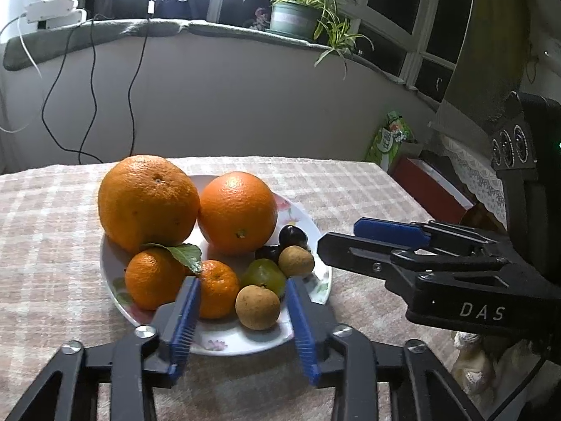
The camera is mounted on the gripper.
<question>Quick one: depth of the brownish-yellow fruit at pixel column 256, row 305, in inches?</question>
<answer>5.6 inches</answer>
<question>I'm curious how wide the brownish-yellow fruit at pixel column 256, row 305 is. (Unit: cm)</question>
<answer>2.8 centimeters</answer>
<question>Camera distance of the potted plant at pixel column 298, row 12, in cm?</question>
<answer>49.9 centimeters</answer>
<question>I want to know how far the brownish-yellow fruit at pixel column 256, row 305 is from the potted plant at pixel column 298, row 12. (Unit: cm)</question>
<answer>69.9 centimeters</answer>
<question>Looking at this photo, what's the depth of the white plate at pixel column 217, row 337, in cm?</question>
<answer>13.8 centimeters</answer>
